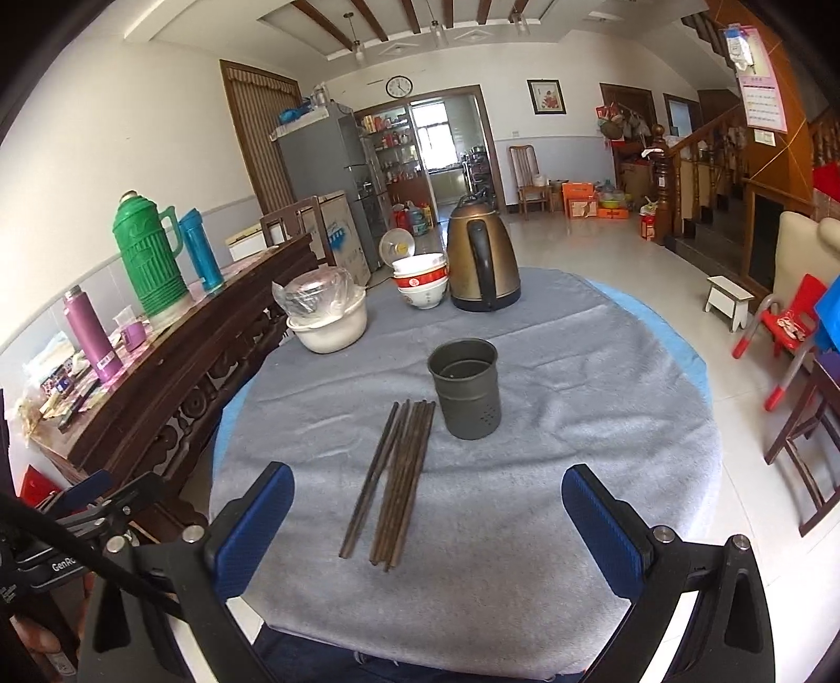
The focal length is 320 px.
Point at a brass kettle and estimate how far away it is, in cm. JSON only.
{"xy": [479, 250], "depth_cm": 52.5}
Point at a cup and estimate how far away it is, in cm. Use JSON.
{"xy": [462, 366], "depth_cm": 40.2}
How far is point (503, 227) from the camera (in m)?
0.592
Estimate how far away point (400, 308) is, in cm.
74.6
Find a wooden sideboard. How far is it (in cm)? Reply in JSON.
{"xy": [156, 421], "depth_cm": 40.9}
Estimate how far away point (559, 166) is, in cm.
363.6
